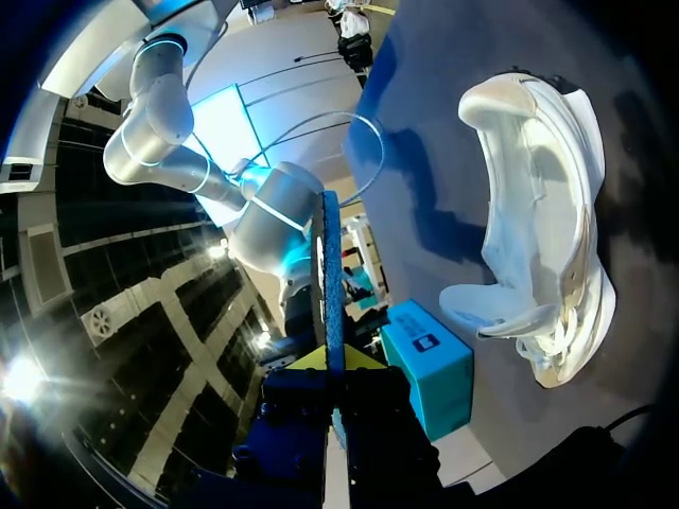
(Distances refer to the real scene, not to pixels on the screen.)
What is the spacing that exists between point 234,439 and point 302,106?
5.939 meters

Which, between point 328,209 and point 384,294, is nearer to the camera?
point 328,209

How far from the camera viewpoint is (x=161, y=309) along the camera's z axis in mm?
3127

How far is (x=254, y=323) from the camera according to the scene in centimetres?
620.0

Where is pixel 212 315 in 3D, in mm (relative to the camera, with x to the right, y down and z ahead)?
(-2914, 1303, 4552)

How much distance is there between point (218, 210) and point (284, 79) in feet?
4.808

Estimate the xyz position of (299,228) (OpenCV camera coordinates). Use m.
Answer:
(-0.059, -0.049, 0.346)

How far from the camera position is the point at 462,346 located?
1.366 ft

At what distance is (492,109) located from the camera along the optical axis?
0.080m

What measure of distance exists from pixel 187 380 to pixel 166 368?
53.6 centimetres

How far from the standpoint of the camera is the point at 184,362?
3.173 metres

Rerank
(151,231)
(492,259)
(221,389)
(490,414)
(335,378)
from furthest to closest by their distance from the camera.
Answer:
(221,389) > (151,231) > (490,414) > (492,259) > (335,378)

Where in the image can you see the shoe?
(541, 234)

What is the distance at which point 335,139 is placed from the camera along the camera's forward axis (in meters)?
1.937

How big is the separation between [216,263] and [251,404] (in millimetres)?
3798

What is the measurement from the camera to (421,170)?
38.7 centimetres

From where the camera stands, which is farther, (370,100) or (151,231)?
(151,231)

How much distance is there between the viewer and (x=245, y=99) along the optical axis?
1.669m

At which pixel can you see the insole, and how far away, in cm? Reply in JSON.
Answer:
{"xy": [331, 276], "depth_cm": 8.8}
